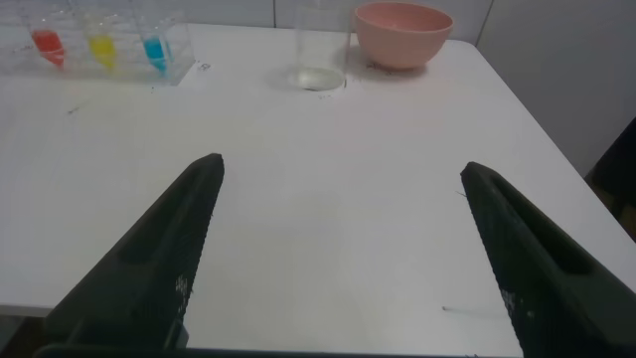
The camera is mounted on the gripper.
What's the distance from my viewpoint to the surface at <560, 143>? I need it in meters.
0.784 m
Which one is less deep in the scene, the blue tube at <154, 45> or the surface at <537, 118>?
the blue tube at <154, 45>
Estimate how far from the lens the yellow tube at <101, 45> is. I need it in meters.
0.443 m
Estimate the distance that separates the surface at <537, 118> and the surface at <453, 231>. I need it in meters.
0.635 m
Please report the distance between the lens and the surface at <453, 231>. I need it in meters.
0.280 m
The surface at <63, 50> is how far from the camera? I need it in meters.
0.436 m
